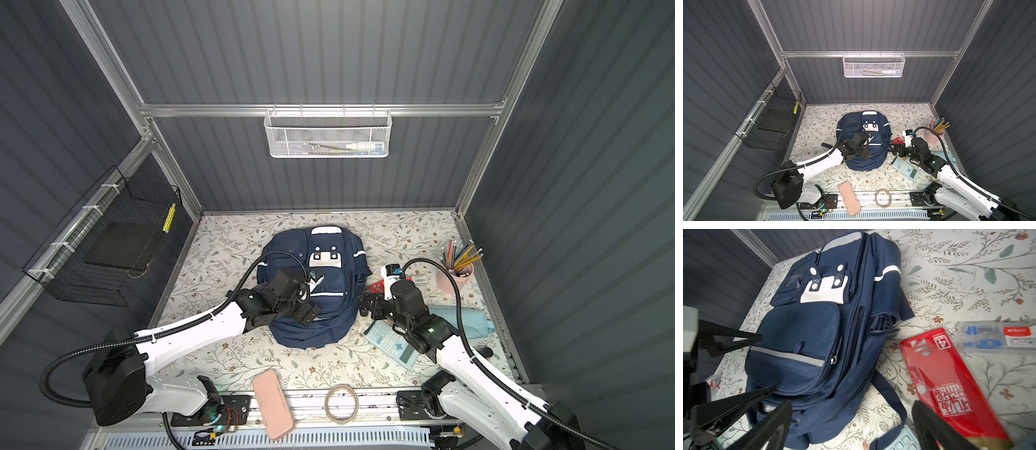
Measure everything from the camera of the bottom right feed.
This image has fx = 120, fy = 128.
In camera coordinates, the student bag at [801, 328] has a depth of 9.3 inches.
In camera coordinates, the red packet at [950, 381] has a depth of 7.2 inches.
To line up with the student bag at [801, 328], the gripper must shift left.
